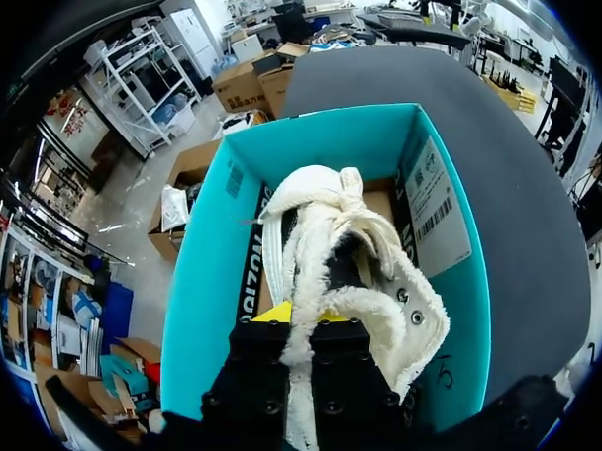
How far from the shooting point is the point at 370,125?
0.626 feet

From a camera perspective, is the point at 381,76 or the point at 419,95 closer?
the point at 419,95

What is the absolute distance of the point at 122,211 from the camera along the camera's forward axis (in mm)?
2010

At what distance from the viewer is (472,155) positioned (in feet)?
0.890

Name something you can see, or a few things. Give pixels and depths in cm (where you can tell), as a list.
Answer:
- shoebox (204, 280): 17.1 cm
- shoe (345, 259)

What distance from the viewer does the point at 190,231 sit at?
16.4cm

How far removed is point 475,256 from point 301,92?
56.9 cm

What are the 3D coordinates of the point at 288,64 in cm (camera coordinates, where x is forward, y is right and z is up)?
(120.6, -9.1, 118.5)

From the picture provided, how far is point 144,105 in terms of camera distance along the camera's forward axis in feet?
6.040

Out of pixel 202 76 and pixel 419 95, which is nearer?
pixel 419 95

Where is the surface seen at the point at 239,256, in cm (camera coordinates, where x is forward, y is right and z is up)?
(22.3, -6.8, -3.4)

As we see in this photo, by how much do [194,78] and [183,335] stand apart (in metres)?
4.204

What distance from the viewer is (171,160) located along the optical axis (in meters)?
2.102

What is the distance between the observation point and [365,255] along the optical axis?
0.429ft

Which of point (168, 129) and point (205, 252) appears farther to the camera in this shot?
point (168, 129)

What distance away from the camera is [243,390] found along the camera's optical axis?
0.051m

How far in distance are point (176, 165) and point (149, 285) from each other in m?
0.984
